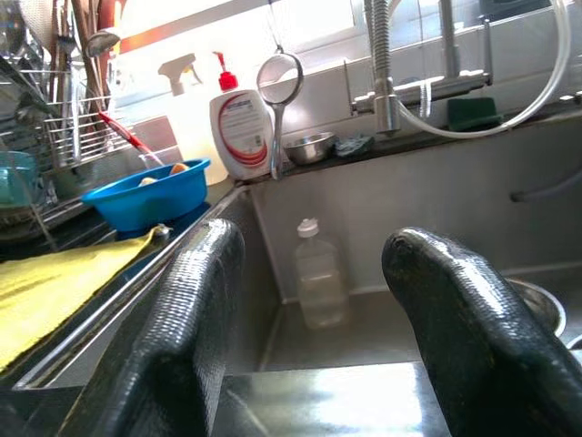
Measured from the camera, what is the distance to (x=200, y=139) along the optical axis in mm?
578

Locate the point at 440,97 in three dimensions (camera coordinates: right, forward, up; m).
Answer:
(0.194, 0.497, 0.169)

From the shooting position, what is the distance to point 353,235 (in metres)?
0.570

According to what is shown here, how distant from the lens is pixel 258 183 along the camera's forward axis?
22.26 inches

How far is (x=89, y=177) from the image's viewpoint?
0.557m

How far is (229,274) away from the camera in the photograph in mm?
84

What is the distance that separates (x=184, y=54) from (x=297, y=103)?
0.195 m

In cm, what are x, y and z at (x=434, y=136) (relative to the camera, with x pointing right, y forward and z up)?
(18.8, 50.4, 11.8)

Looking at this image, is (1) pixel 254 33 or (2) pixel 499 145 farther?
(1) pixel 254 33

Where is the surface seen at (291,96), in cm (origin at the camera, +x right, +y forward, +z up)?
(-1.2, 54.6, 18.7)

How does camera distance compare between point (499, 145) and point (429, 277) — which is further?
point (499, 145)

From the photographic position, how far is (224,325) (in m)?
0.076

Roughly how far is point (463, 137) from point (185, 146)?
1.377ft

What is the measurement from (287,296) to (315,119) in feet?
0.966

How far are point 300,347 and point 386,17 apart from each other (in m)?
0.423

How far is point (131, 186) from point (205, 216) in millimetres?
163

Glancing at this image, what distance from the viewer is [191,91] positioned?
1.874 feet

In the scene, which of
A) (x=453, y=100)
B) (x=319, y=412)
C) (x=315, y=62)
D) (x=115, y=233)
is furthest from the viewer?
(x=315, y=62)

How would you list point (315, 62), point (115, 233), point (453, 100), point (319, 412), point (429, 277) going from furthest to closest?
1. point (315, 62)
2. point (453, 100)
3. point (115, 233)
4. point (319, 412)
5. point (429, 277)

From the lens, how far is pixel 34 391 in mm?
183

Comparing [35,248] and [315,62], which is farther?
[315,62]

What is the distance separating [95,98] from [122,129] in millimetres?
58

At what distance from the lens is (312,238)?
51.4 cm
